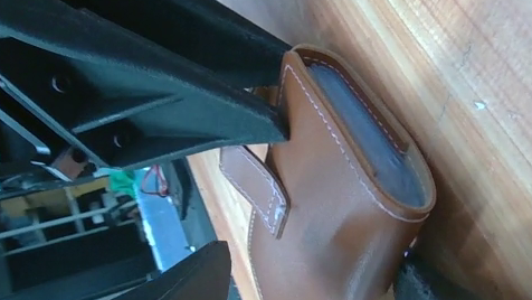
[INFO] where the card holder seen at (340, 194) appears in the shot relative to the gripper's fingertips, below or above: Above.
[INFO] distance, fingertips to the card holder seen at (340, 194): 0.026 metres.
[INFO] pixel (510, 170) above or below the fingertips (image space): Above.
